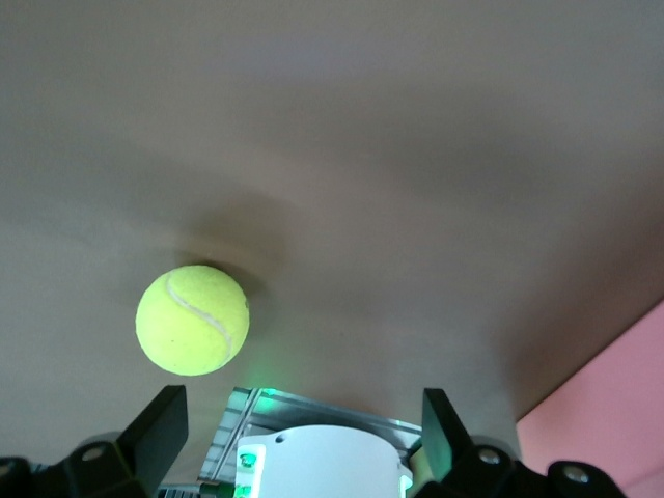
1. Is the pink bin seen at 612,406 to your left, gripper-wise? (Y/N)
N.
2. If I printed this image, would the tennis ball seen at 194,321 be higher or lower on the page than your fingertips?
Higher.
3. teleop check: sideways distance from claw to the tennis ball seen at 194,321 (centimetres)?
Left by 6.7cm.
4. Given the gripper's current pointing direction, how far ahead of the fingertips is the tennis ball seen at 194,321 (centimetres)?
6.4cm.
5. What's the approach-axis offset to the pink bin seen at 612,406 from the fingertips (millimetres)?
104mm.
